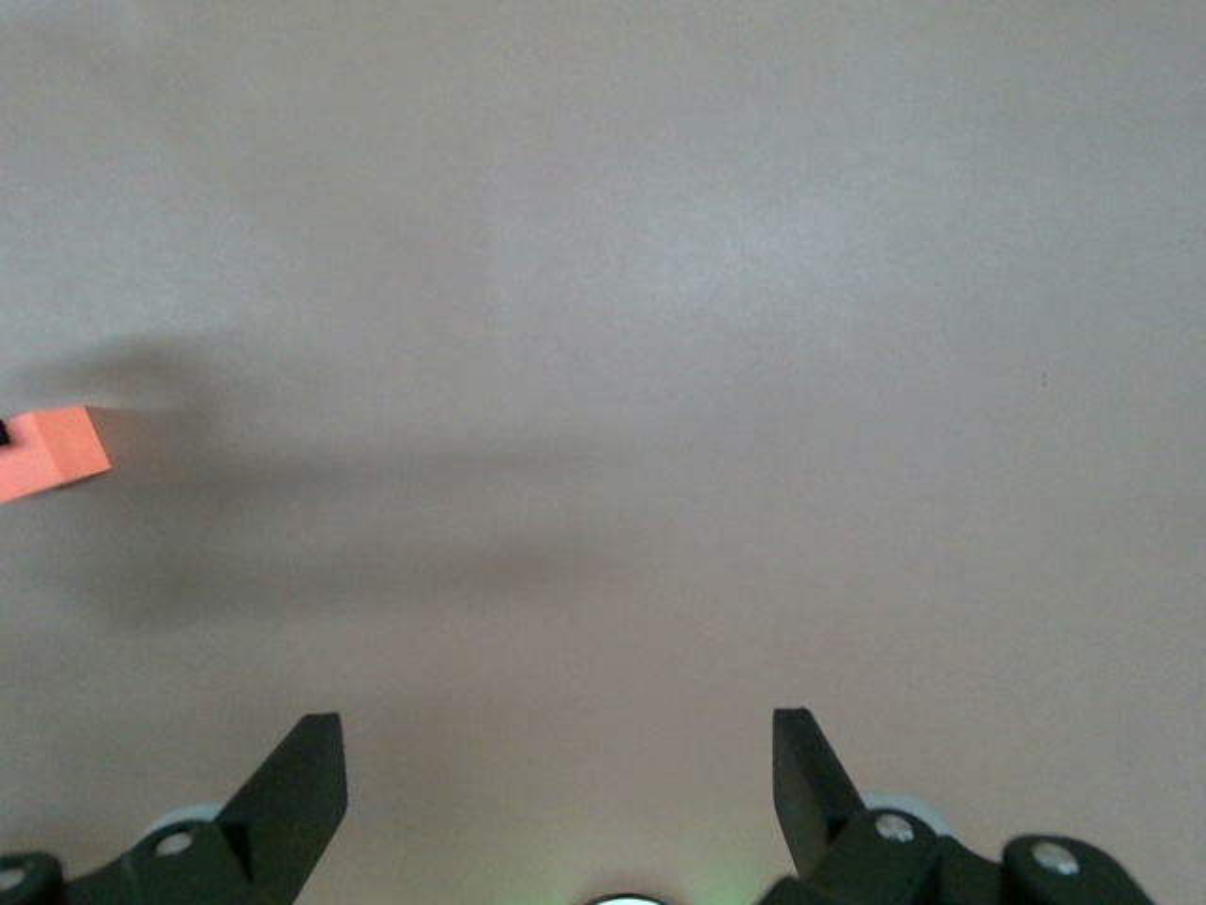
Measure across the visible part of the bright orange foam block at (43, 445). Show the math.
Physical size ≈ 6.1 cm
Edges: (34, 413), (56, 485)
Size in pixels = √((56 − 34)² + (485 − 413)²) = 75 px
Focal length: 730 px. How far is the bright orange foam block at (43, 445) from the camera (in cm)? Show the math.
Distance = focal length × physical size ÷ size in pixels = 730 × 6.1 ÷ 75 = 59.4 cm
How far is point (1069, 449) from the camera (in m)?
0.641
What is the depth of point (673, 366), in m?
0.636
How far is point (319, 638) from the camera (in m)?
0.687
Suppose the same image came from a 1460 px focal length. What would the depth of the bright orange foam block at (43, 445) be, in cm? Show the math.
Distance = focal length × physical size ÷ size in pixels = 1460 × 6.1 ÷ 75 = 118.7 cm
